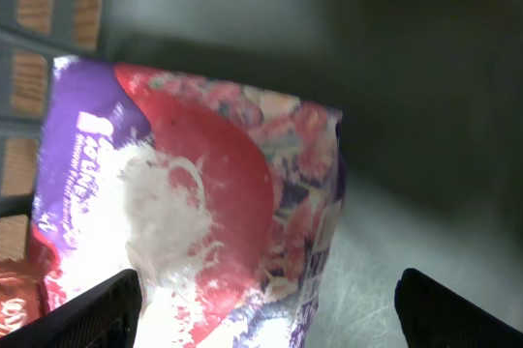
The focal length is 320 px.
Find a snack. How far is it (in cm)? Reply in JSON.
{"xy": [190, 189], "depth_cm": 10.5}
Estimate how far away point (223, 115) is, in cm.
10.7
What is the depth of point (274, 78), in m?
0.155
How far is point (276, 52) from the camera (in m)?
0.153
